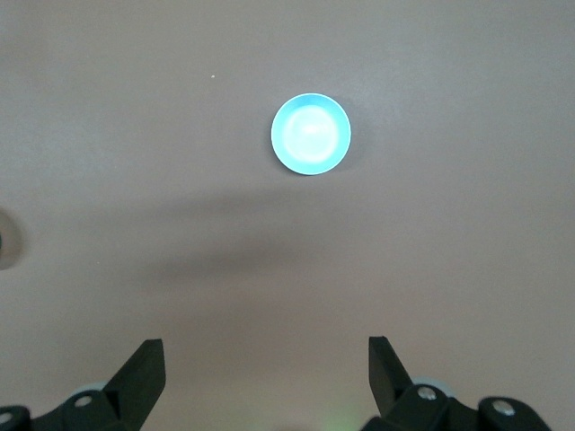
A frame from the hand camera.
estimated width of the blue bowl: 12.4 cm.
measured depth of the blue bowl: 56.0 cm.
